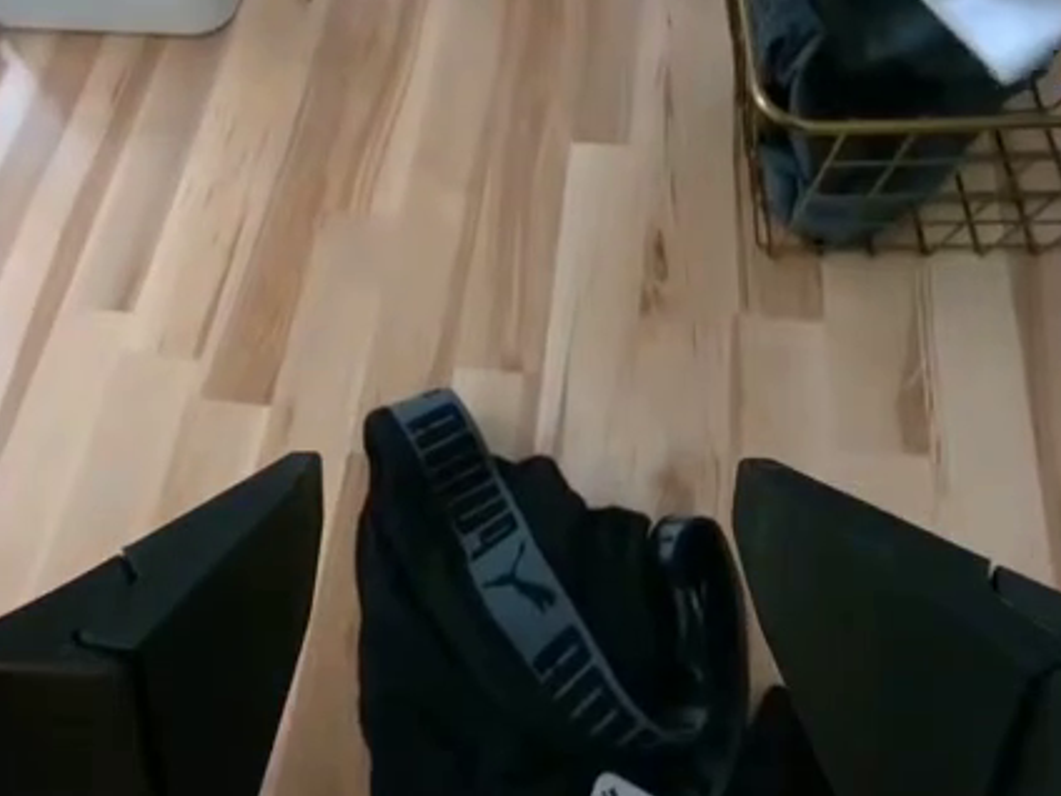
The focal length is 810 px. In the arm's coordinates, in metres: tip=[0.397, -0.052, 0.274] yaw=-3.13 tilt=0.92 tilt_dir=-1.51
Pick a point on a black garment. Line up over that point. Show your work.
Black garment: pixel (479, 747)
Where the gripper would land: (528, 742)
Error right in the picture ≈ -0.019 m
Error up in the picture ≈ 0.000 m
Picture right, in the arm's axes = (cos(yaw), sin(yaw)) = (cos(-3.13), sin(-3.13)) = (-1.000, -0.012)
Picture up, in the arm's axes = (-sin(yaw), cos(yaw)) = (0.012, -1.000)
Move = error right · picture right + error up · picture up = -0.019 · (-1.000, -0.012) + 0.000 · (0.012, -1.000) = (0.019, 0.000) m
New position = tip + move = (0.397, -0.052) + (0.019, 0.000) = (0.416, -0.052) m
Length of the move = √(0.019² + 0.000²) = 0.019 m
Lined up to begin with (within 0.02 m)? 0.019 < 0.02, so yes
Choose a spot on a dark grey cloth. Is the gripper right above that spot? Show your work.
Dark grey cloth: pixel (862, 58)
Where the gripper would land: (528, 742)
Error right in the picture ≈ 0.168 m
Error up in the picture ≈ 0.277 m
Picture right, in the arm's axes = (cos(yaw), sin(yaw)) = (cos(-3.13), sin(-3.13)) = (-1.000, -0.012)
Picture up, in the arm's axes = (-sin(yaw), cos(yaw)) = (0.012, -1.000)
Move = error right · picture right + error up · picture up = 0.168 · (-1.000, -0.012) + 0.277 · (0.012, -1.000) = (-0.165, -0.279) m
New position = tip + move = (0.397, -0.052) + (-0.165, -0.279) = (0.232, -0.331) m
Length of the move = √((-0.165)² + (-0.279)²) = 0.324 m
Lined up (within 0.02 m)? 0.324 ≥ 0.02, so no
